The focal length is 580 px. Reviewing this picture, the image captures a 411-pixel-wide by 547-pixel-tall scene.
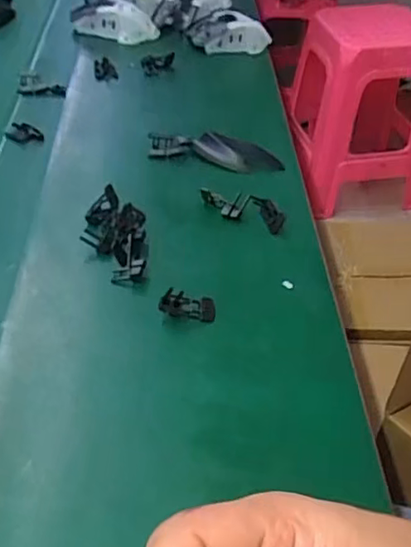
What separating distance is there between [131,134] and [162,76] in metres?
0.139

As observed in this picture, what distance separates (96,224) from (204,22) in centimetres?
41.5

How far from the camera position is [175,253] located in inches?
19.38

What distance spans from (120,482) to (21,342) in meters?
0.132

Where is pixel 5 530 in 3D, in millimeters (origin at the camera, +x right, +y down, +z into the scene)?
(-109, 139, 301)

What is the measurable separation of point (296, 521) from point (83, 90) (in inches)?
23.36

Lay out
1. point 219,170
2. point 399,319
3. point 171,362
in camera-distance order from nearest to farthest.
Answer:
point 171,362, point 219,170, point 399,319

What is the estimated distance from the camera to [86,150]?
0.587m

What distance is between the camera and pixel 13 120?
614 mm

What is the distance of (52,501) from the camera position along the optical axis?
1.042 feet

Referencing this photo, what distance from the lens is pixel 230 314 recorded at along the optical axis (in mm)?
450

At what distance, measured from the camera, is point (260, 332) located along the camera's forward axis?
1.443ft

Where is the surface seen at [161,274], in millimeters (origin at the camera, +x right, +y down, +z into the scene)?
(-35, 2, 475)

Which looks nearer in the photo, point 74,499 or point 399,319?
point 74,499

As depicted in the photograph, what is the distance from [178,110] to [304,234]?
0.820 ft

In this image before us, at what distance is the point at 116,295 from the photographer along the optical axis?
454 millimetres

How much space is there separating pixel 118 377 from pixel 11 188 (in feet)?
0.742

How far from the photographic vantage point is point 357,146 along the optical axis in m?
1.862

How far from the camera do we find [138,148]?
0.602 m

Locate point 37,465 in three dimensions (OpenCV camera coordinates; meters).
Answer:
(-0.099, 0.114, 0.334)

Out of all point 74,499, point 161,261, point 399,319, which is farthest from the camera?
point 399,319

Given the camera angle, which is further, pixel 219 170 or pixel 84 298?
pixel 219 170

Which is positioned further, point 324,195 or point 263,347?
point 324,195
